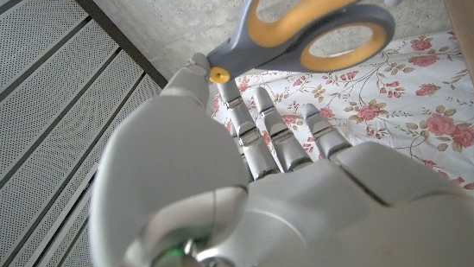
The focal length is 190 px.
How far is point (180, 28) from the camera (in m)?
1.089
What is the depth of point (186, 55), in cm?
124.2
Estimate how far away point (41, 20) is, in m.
0.956
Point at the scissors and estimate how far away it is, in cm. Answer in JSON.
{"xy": [268, 46], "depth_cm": 10.6}
